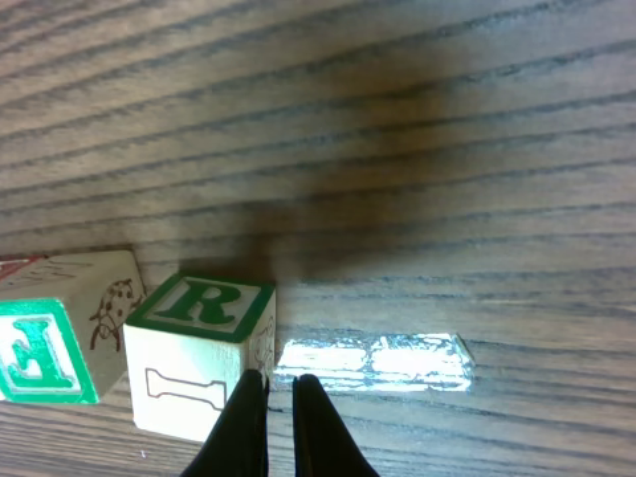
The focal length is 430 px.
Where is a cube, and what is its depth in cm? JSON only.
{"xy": [200, 329], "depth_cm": 9.9}
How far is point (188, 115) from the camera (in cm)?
10.8
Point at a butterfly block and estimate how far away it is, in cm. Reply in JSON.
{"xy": [3, 329], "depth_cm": 10.5}
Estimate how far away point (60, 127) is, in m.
0.12
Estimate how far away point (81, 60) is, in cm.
10.9
